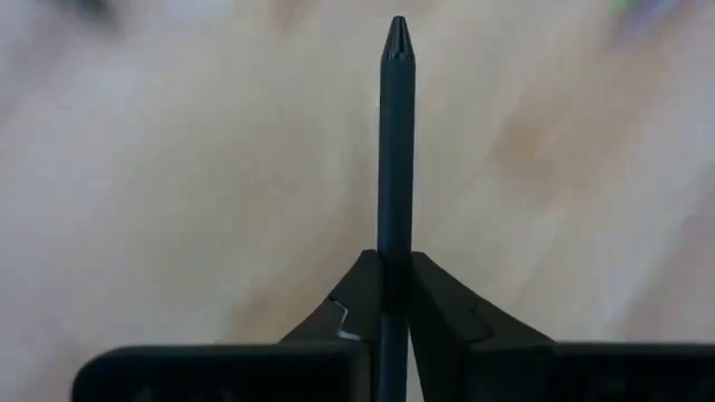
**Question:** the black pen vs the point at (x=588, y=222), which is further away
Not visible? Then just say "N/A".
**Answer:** point at (x=588, y=222)

